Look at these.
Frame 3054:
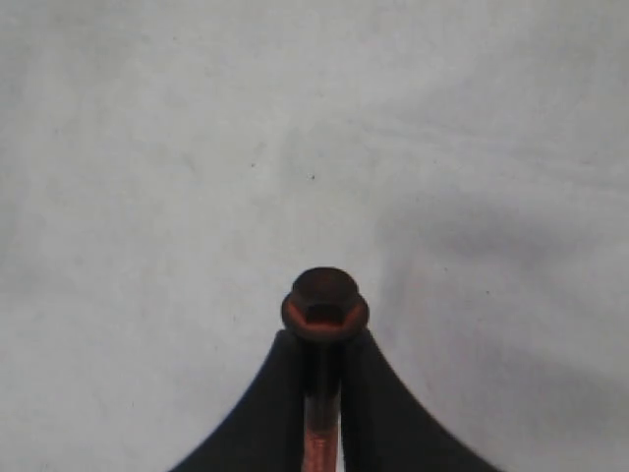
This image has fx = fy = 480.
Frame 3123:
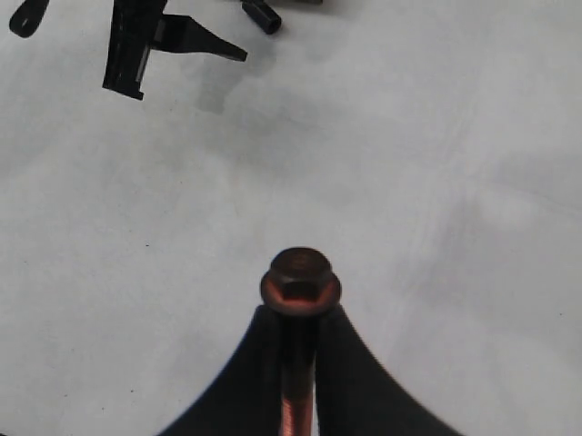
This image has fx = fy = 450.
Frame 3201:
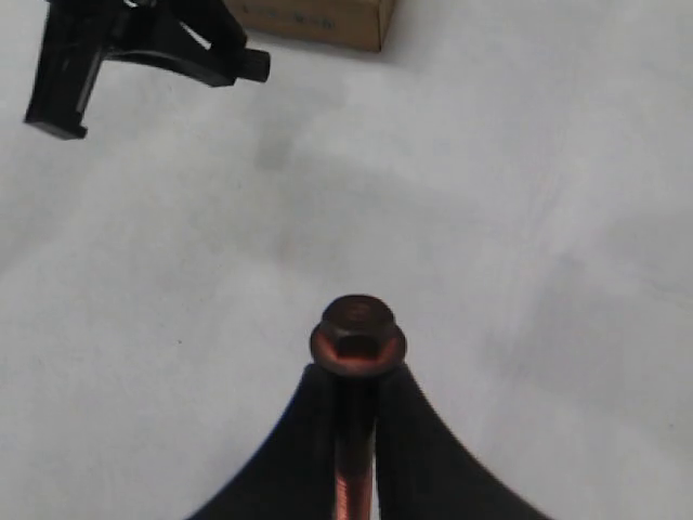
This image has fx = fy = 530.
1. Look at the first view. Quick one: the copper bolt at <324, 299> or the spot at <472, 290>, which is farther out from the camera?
The spot at <472, 290> is the farther one.
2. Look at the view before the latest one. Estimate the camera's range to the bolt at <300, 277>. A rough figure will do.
I'd say 10 cm.
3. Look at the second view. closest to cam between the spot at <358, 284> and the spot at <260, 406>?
That's the spot at <260, 406>.
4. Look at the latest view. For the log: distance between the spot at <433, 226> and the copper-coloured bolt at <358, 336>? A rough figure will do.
About 28 cm.
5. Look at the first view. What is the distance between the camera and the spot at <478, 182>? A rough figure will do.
Roughly 18 cm.
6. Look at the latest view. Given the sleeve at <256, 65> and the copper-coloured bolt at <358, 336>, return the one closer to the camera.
I'd say the copper-coloured bolt.
